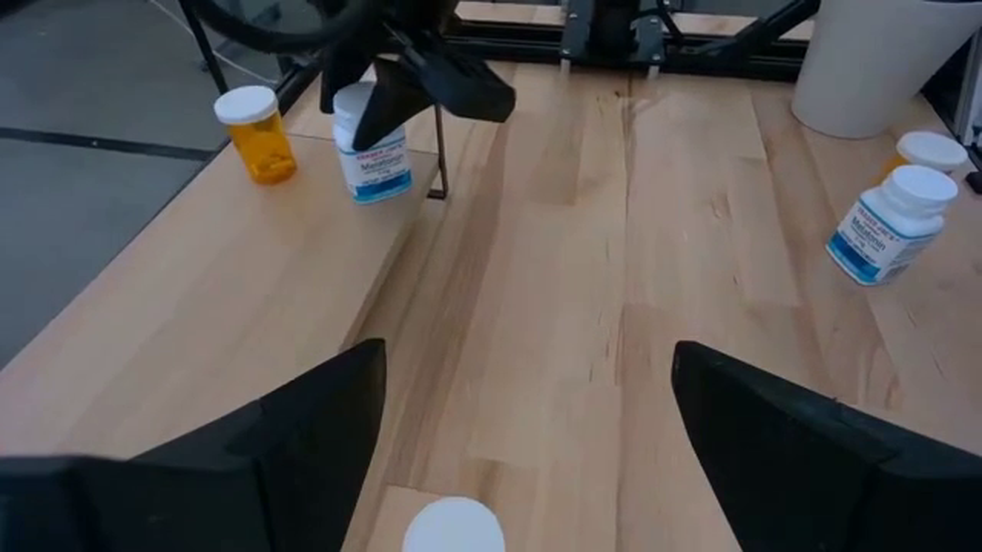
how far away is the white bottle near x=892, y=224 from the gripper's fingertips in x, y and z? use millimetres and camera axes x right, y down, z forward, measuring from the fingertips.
(276, -59, 243)
